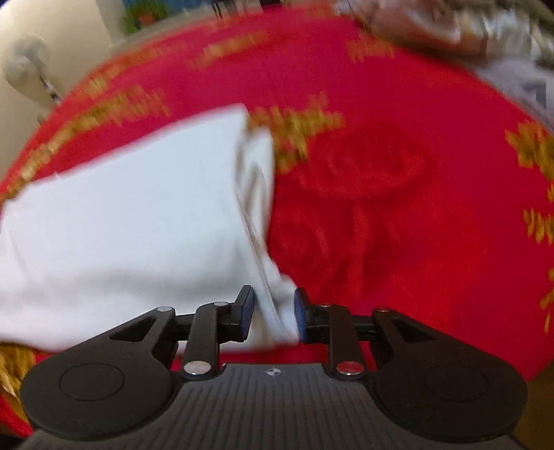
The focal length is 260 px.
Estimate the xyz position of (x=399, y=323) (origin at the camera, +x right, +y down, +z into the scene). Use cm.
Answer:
(4.3, 3.2, 7.9)

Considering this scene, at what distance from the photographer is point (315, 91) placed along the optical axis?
0.369m

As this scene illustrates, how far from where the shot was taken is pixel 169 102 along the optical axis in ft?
1.400

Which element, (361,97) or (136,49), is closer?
(361,97)

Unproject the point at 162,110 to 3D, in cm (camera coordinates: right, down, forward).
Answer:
(-20.8, -22.1, 40.9)

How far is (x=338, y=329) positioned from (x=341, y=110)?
0.320 meters

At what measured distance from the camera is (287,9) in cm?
106.0

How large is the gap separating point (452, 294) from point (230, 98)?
1.339ft

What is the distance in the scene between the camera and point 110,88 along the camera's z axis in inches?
25.72

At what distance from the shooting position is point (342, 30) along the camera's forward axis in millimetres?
652

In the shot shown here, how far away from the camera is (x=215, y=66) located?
520mm

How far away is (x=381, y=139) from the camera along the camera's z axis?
275mm

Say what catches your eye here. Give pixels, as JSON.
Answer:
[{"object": "standing fan", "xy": [27, 65]}, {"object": "garment", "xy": [131, 214]}]

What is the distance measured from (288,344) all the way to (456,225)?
182 millimetres

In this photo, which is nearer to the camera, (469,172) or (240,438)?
(240,438)

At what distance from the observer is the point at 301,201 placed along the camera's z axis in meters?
0.235

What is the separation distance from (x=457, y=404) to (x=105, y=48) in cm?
244.8

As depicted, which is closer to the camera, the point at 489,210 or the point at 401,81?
the point at 489,210
